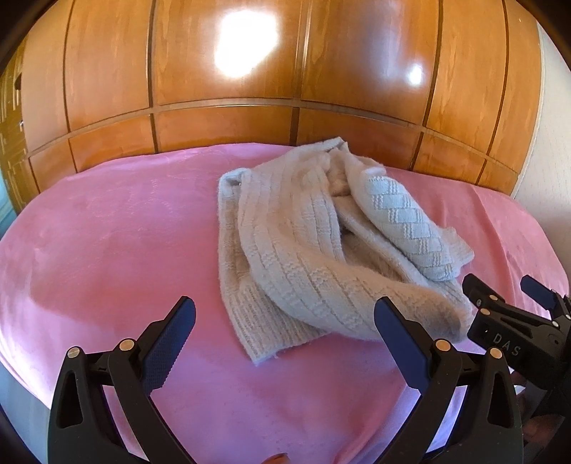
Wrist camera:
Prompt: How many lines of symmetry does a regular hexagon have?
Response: A regular hexagon has six lines of symmetry.

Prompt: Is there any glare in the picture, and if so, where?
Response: Yes, bright glare on the glossy wooden panels.

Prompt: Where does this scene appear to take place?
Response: It appears to be on a bed with a pink cover.

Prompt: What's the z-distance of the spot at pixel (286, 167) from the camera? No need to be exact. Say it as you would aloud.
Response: four hundred thirty millimetres

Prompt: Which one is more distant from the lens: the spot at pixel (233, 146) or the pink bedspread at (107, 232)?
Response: the spot at pixel (233, 146)

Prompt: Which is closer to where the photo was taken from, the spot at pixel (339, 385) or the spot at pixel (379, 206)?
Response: the spot at pixel (339, 385)

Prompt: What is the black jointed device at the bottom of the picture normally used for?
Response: Gripping and picking up objects.

